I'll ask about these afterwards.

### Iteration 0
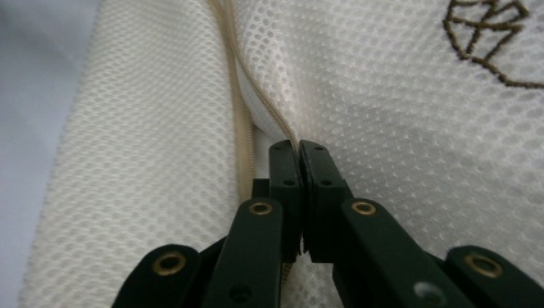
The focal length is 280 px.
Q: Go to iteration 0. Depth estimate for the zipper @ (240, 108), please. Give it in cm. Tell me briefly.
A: Approximately 13.4 cm.
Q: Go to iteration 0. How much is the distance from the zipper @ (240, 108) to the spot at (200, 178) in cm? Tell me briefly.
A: roughly 3.8 cm

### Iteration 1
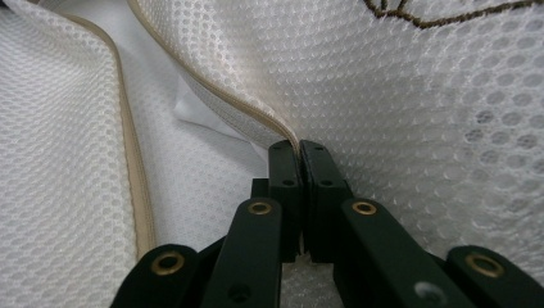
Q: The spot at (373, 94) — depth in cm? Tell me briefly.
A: Around 11.1 cm.
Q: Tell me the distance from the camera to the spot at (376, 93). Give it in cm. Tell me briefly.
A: Depth: 10.9 cm.
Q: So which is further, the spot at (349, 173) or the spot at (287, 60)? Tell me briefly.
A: It's the spot at (287, 60).
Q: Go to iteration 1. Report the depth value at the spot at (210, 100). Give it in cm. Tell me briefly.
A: 15.3 cm from the camera.
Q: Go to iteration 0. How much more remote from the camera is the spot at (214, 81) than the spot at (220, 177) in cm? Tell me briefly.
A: About 2.0 cm further away.
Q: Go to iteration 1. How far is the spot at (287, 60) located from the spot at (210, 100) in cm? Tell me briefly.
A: ~4.8 cm
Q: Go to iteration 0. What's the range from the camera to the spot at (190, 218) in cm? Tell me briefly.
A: 11.9 cm or so.
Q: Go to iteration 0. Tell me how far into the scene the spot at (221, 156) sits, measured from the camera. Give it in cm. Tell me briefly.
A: Approximately 12.1 cm.
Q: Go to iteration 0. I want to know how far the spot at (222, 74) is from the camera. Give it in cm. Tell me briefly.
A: Depth: 14.0 cm.
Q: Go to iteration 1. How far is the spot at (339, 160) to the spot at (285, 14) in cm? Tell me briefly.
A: Straight line: 6.7 cm.
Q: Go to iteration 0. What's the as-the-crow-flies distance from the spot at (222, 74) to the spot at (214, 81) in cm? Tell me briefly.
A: Estimated: 0.5 cm.
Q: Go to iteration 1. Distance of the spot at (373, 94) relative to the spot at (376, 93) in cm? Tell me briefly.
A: About 0.2 cm apart.
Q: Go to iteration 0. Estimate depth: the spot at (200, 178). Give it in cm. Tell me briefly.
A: About 12.2 cm.
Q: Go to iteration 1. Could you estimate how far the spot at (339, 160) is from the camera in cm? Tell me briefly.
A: Maybe 11.6 cm.
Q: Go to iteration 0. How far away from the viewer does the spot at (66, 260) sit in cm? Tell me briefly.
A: The camera is 11.8 cm from the spot at (66, 260).
